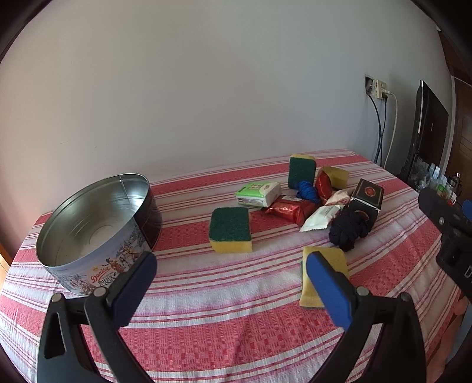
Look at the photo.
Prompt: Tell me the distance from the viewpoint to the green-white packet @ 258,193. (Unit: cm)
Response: 29.2 cm

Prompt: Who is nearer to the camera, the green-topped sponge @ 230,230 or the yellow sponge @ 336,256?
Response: The yellow sponge

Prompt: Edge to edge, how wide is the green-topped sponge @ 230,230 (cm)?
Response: 5.3 cm

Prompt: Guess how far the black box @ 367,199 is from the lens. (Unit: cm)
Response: 23.2 cm

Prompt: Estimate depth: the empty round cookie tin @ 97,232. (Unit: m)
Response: 0.282 m

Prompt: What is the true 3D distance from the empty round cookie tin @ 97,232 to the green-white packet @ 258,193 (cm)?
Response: 31.6 cm

